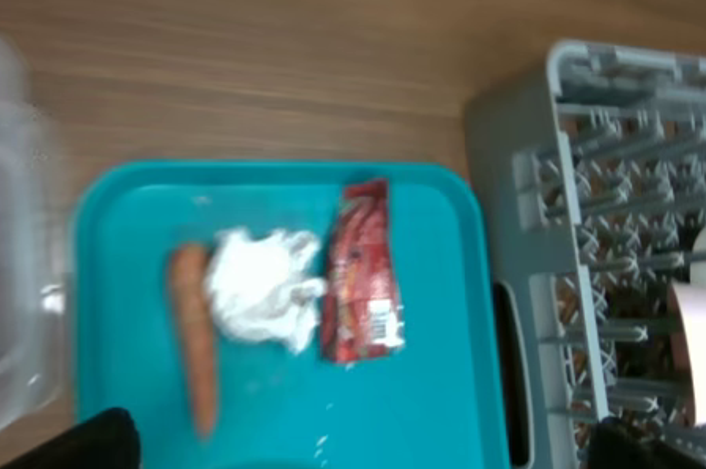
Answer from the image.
### Find: distance between gripper tips and the red wrapper. In m, please. Digits only.
0.276

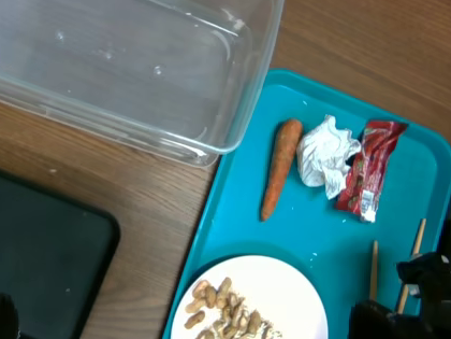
### Find: distance between gripper tips and the red wrapper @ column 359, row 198. In m, please. Digits only.
0.389

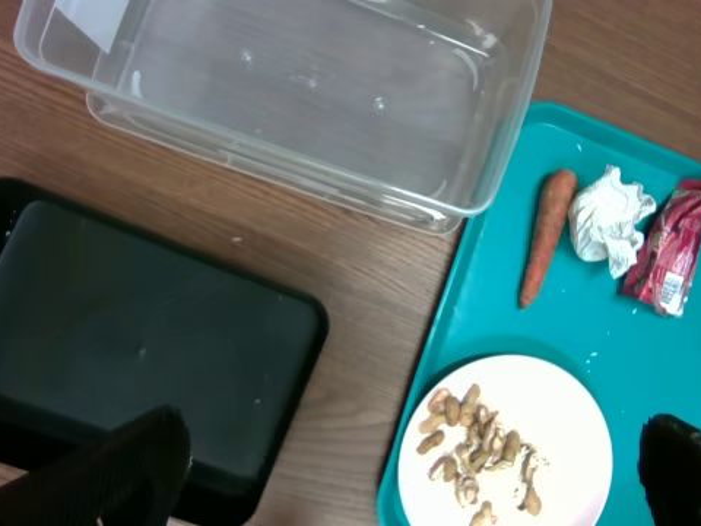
### Find: distance between gripper tips and the red wrapper. In m, please. Digits only.
0.396

